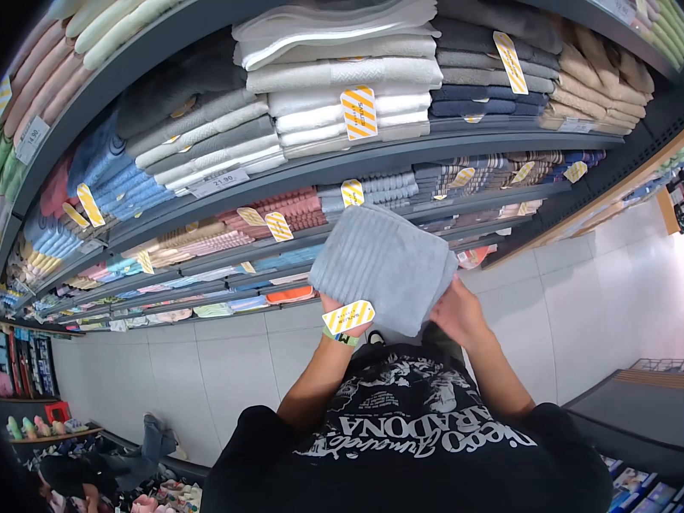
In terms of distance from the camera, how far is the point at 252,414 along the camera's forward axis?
1.163 feet

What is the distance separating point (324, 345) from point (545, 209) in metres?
0.875

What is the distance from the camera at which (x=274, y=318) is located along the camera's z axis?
147.1 cm

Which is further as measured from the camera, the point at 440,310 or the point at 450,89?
the point at 440,310

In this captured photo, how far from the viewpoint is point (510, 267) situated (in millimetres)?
1336

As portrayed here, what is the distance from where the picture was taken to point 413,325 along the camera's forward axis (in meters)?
0.390

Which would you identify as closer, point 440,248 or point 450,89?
point 450,89

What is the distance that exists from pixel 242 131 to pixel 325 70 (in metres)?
0.129

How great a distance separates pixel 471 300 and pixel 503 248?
923mm

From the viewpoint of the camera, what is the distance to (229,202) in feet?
1.366

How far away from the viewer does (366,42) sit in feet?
0.640

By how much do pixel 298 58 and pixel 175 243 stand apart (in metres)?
0.480

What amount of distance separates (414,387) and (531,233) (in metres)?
0.838

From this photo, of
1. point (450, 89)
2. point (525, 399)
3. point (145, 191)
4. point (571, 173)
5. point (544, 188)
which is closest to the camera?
point (450, 89)

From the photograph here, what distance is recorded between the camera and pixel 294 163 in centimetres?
36.4

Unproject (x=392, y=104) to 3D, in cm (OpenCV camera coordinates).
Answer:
(5.9, -18.7, 28.1)

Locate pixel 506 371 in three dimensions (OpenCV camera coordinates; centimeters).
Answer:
(26.4, 18.8, 33.6)

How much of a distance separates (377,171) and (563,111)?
362 mm

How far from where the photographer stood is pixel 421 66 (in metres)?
0.217

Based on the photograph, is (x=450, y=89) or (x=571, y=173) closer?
(x=450, y=89)

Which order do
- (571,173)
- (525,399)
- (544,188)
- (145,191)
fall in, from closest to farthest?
1. (525,399)
2. (145,191)
3. (571,173)
4. (544,188)

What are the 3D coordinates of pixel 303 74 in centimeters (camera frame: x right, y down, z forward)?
(-4.3, -18.1, 21.5)

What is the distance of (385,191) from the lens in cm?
48.3
